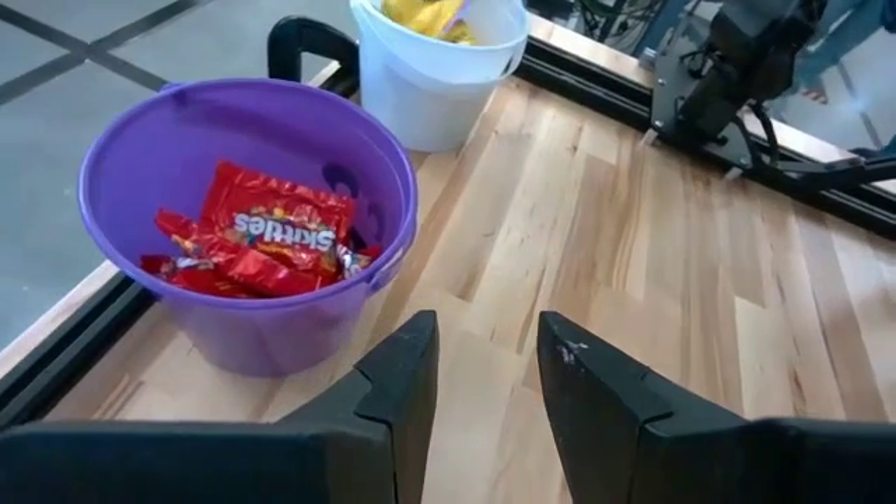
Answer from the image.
- What is the depth gap between the gripper fingertips and the purple cup seen at [252, 210], along the approach direction only?
- 6.3 in
- From the wrist camera view, is the purple cup seen at [252, 210] on the gripper's left side?
- yes
